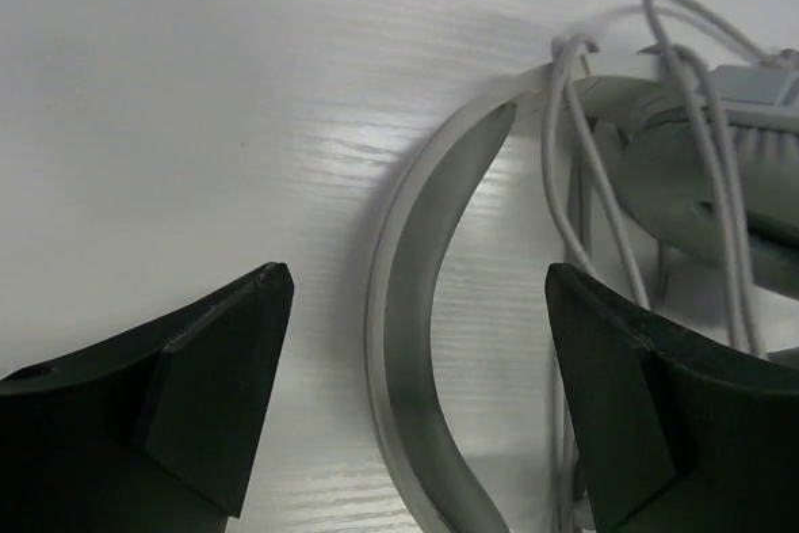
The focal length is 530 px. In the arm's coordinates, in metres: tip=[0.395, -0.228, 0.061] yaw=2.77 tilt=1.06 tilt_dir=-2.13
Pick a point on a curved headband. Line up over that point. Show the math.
Curved headband: pixel (406, 343)
Spot straight below the gripper: (387, 276)
Error right in the picture ~ 0.008 m
Error up in the picture ~ -0.024 m
Picture right, in the arm's axes = (cos(yaw), sin(yaw)) = (cos(2.77), sin(2.77)) = (-0.932, 0.363)
Picture up, in the arm's axes = (-sin(yaw), cos(yaw)) = (-0.363, -0.932)
Move = error right * picture right + error up * picture up = 0.008 * (-0.932, 0.363) + (-0.024) * (-0.363, -0.932) = (0.001, 0.025) m
Goal = tip + move = (0.395, -0.228) + (0.001, 0.025) = (0.396, -0.203) m
Distance to move = sqrt(0.001**2 + 0.025**2) = 0.025 m
Lined up already (within 0.02 m)? 0.025 >= 0.02, so no
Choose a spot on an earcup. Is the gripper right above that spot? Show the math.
Earcup: pixel (772, 201)
Spot straight below the gripper: (387, 276)
Error right in the picture ~ 0.101 m
Error up in the picture ~ 0.019 m
Picture right, in the arm's axes = (cos(yaw), sin(yaw)) = (cos(2.77), sin(2.77)) = (-0.932, 0.363)
Picture up, in the arm's axes = (-sin(yaw), cos(yaw)) = (-0.363, -0.932)
Move = error right * picture right + error up * picture up = 0.101 * (-0.932, 0.363) + 0.019 * (-0.363, -0.932) = (-0.101, 0.019) m
Goal = tip + move = (0.395, -0.228) + (-0.101, 0.019) = (0.294, -0.209) m
Distance to move = sqrt((-0.101)**2 + 0.019**2) = 0.103 m
Lined up (within 0.02 m)? 0.103 >= 0.02, so no
